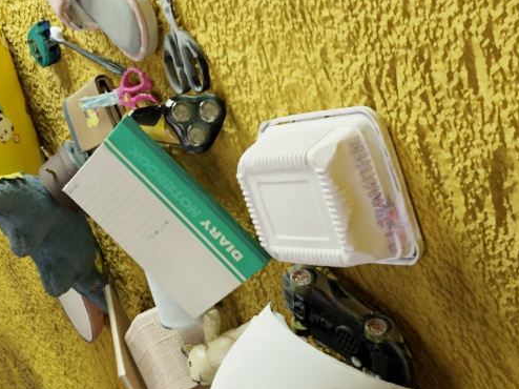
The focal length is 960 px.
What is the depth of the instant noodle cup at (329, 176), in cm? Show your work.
Edge pixels: (239, 186), (405, 186)
Physical span parallel to the image plane ≈ 14.1 cm
Span in the image = 405 − 239 = 166 px
Distance from the camera = focal length × physical span / span in the image = 960 × 14.1 / 166 = 81.5 cm
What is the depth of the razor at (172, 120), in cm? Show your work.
Edge pixels: (131, 116), (226, 112)
Physical span parallel to the image plane ≈ 9.8 cm
Span in the image = √((226 − 131)² + (116 − 112)²) = 95 px
Distance from the camera = focal length × physical span / span in the image = 960 × 9.8 / 95 = 99.0 cm
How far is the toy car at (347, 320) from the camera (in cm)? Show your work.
Edge pixels: (283, 286), (412, 361)
Physical span parallel to the image plane ≈ 13.5 cm
Span in the image = √((412 − 283)² + (361 − 286)²) = 149 px
Distance from the camera = focal length × physical span / span in the image = 960 × 13.5 / 149 = 87.0 cm
